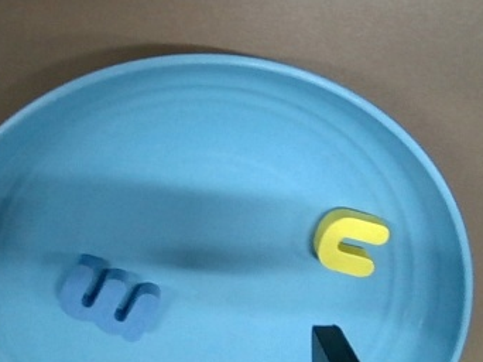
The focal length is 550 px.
In this image, the light blue plate at 192,171 sits on the gripper's right.
On the wrist cam picture, the light blue plate at 192,171 is away from where the fingers aim, vertically, by 1.7 inches up.
In the gripper's forward direction, the gap from the tips to the light blue plate at 192,171 measures 1.6 inches.
